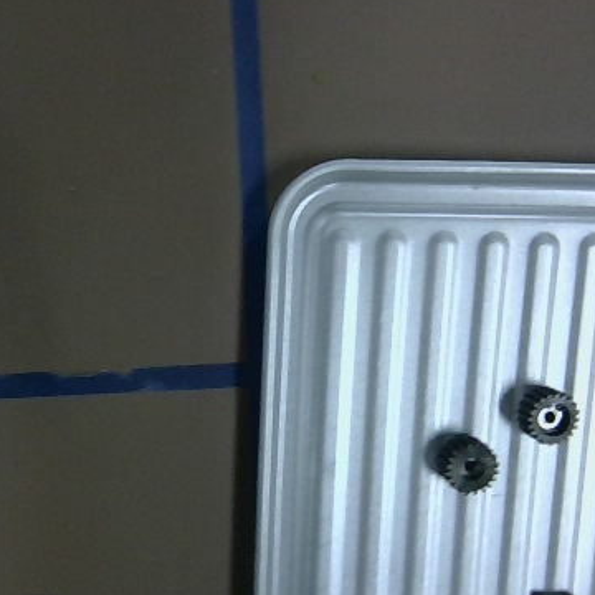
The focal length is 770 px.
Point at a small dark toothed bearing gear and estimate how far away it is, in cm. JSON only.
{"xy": [547, 410], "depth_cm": 30.0}
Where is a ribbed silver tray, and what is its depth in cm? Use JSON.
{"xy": [437, 285], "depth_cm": 29.9}
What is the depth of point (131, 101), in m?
0.29
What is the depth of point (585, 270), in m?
0.30
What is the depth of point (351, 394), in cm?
30.5
